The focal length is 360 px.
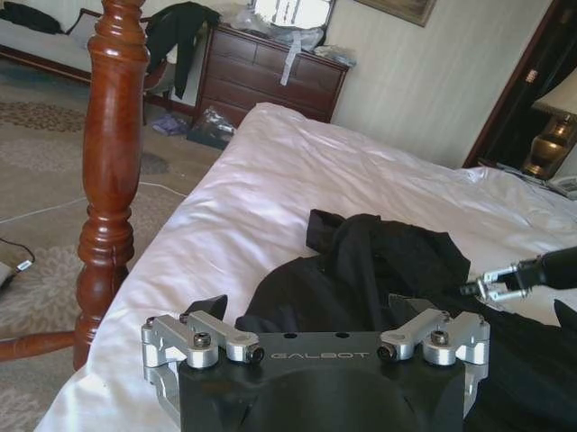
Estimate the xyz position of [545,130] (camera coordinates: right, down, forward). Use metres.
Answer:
(1.728, -0.620, 2.387)

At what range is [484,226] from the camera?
103.5cm

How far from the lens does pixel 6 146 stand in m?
1.85

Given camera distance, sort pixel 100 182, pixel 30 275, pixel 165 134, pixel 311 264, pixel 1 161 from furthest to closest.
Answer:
pixel 165 134
pixel 1 161
pixel 30 275
pixel 100 182
pixel 311 264

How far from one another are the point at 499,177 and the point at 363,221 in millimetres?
1399

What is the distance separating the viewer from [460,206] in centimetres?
118.0

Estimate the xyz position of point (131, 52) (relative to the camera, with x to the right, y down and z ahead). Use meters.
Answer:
(-0.246, -0.262, 0.546)

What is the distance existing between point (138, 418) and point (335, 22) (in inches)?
138.72

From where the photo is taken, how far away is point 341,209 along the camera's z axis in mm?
774

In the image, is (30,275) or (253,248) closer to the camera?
(253,248)

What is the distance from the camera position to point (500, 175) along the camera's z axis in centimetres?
161.1

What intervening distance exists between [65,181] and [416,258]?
5.812ft

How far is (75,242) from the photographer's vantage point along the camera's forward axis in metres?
1.35

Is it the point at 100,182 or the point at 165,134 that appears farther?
the point at 165,134

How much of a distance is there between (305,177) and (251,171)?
0.15m

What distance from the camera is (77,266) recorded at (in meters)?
1.25

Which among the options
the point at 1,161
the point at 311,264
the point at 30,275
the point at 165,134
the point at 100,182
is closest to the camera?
the point at 311,264

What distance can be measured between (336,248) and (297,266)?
0.07 metres

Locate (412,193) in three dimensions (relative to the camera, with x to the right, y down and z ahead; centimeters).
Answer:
(37.6, -8.8, 109.6)

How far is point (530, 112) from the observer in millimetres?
3354

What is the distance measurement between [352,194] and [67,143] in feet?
6.43

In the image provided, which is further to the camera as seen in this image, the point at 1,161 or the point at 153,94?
the point at 153,94

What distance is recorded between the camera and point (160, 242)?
1.664 feet
